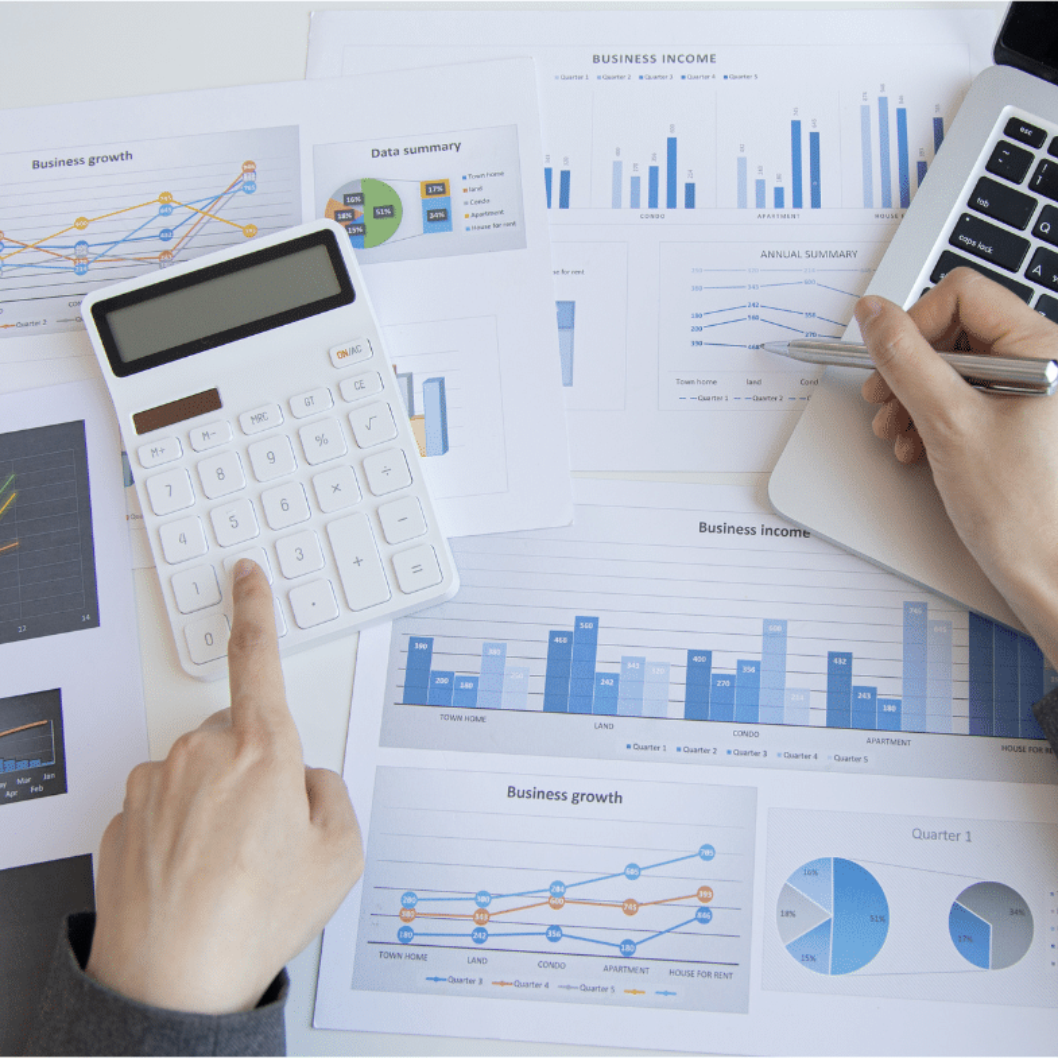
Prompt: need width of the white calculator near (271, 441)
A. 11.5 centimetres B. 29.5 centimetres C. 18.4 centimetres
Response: A

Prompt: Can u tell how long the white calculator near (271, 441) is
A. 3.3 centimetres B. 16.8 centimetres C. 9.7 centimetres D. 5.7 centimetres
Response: B

